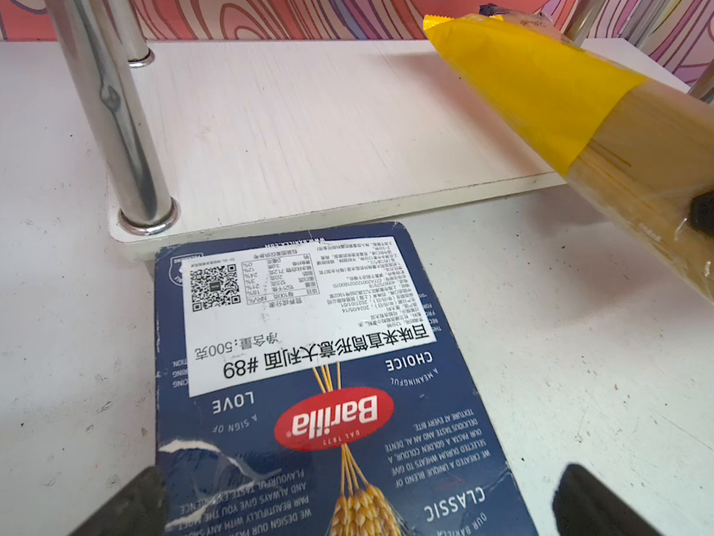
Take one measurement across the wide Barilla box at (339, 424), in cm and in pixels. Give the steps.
Physical size ≈ 13.9 cm
Edge pixels: (156, 426), (490, 424)
Size in pixels = √((490 - 156)² + (426 - 424)²) = 334 px
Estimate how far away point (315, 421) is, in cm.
16.1
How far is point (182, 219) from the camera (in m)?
0.219
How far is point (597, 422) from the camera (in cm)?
25.8
